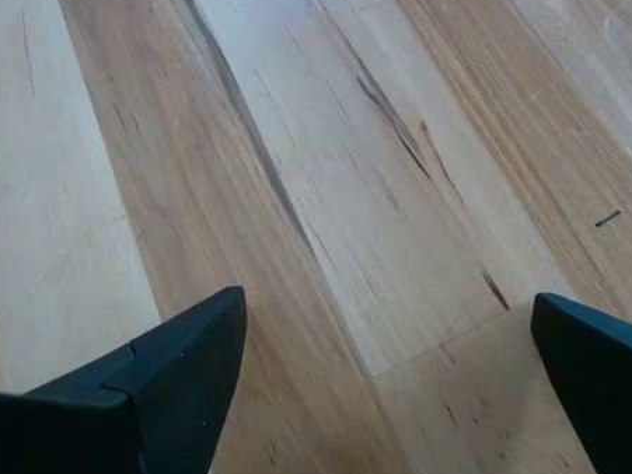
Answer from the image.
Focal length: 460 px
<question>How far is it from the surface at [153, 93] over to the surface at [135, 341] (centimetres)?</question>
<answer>9.9cm</answer>
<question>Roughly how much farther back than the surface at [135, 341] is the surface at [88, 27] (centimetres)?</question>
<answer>8.6cm</answer>
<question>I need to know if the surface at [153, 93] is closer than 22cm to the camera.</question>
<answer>yes</answer>
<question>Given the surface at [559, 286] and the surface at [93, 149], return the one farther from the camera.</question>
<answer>the surface at [93, 149]</answer>
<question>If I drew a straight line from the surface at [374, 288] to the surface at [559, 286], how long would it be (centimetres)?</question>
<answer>4.7cm</answer>
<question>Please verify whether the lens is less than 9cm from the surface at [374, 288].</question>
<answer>no</answer>
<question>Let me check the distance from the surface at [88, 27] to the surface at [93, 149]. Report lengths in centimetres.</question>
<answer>4.8cm</answer>
